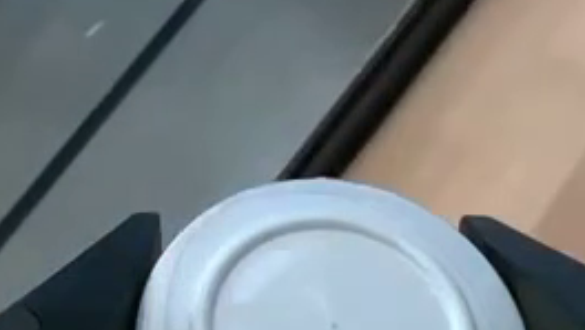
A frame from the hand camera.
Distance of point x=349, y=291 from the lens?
Approximately 3.4 inches.
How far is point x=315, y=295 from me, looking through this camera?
Approximately 3.4 inches.
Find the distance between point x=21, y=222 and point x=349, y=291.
Approximately 72.9 inches.
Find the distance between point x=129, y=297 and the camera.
Approximately 3.2 inches.
